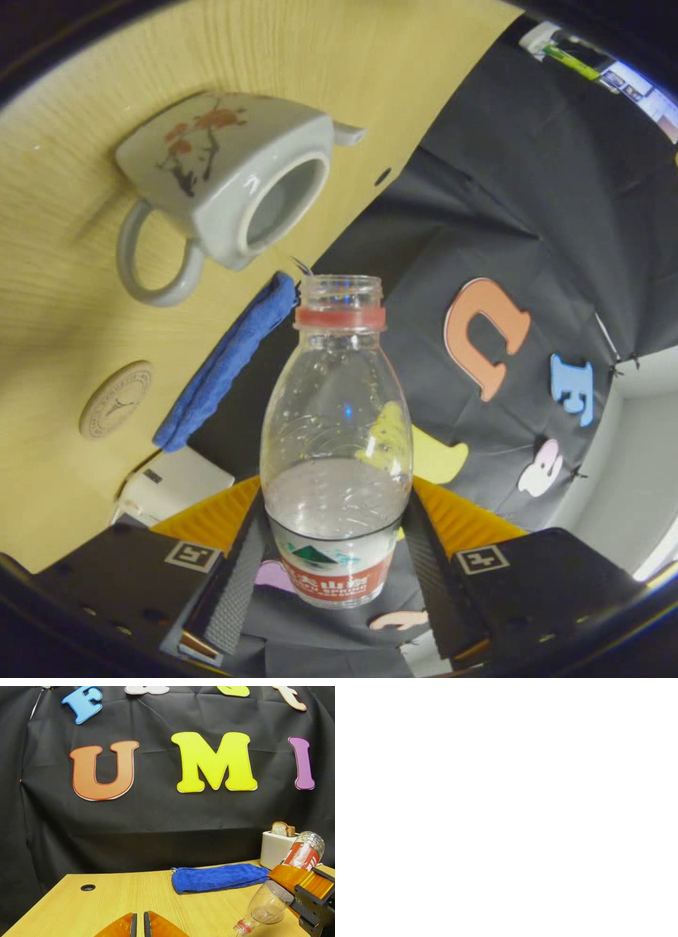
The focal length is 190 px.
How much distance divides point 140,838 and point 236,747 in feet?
1.970

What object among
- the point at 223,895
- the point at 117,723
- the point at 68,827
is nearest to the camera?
the point at 223,895

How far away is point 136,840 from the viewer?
706 millimetres

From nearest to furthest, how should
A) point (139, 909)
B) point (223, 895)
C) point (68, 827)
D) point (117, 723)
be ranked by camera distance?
point (139, 909)
point (223, 895)
point (68, 827)
point (117, 723)

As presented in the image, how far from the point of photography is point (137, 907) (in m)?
0.434

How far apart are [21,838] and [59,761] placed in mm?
428

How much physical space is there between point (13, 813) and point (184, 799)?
0.719 meters

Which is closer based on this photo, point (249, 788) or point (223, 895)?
point (223, 895)

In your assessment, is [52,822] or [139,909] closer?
[139,909]

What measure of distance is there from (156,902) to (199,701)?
0.969 m

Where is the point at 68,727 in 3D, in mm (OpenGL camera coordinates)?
(-459, 494, -754)

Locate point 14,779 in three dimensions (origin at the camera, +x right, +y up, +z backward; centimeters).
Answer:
(-65.6, 19.3, -61.8)

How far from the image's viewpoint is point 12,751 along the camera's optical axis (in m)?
0.602

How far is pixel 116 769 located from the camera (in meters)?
0.742

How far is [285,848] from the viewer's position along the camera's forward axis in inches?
22.02

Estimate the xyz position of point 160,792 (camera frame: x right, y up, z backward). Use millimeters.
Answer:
(-26, 85, -730)

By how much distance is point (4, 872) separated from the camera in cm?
50.3

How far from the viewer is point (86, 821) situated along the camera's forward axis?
27.36 inches

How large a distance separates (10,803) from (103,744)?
50.6cm

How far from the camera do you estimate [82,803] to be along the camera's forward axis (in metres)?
0.707

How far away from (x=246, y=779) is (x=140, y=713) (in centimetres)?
57.6

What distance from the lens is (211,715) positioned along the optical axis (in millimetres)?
757

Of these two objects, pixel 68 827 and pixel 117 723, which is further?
pixel 117 723
